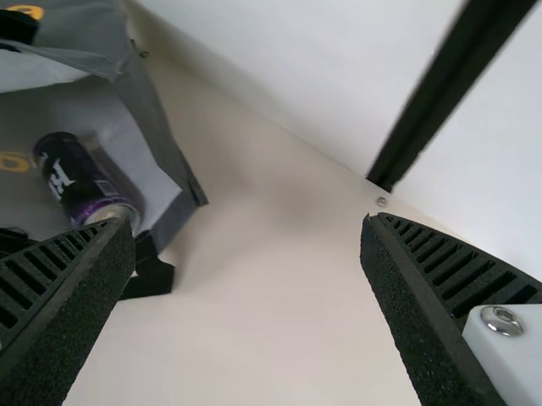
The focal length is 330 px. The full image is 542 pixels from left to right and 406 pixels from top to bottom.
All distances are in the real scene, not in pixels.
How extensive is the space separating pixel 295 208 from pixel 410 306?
347 mm

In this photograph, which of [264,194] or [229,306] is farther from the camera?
[264,194]

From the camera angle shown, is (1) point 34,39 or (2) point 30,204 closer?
(1) point 34,39

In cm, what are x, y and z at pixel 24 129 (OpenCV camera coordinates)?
(-29.1, -8.6, 38.9)

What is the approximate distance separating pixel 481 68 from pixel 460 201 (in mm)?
165

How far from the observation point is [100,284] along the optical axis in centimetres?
9.1

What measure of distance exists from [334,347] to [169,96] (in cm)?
41.2

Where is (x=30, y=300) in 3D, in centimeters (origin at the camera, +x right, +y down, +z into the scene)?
(-5.2, 2.1, 7.2)

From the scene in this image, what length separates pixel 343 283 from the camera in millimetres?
383

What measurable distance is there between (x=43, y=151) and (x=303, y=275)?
313 mm

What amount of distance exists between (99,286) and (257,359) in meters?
0.289

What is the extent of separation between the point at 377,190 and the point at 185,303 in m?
0.279

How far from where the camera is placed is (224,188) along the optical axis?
1.418ft

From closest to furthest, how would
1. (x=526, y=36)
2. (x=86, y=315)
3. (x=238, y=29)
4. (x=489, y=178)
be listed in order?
(x=86, y=315), (x=526, y=36), (x=489, y=178), (x=238, y=29)

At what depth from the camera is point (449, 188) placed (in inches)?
14.64

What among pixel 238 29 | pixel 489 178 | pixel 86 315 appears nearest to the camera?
pixel 86 315

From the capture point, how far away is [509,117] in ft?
0.899

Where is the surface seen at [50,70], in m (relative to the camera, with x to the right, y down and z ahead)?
(-0.164, -0.098, 0.244)

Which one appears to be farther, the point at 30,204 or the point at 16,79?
the point at 30,204

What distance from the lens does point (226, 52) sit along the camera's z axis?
43.7 cm

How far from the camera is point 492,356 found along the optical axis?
0.185 ft

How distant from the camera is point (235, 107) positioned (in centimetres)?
49.6

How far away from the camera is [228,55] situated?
441 mm
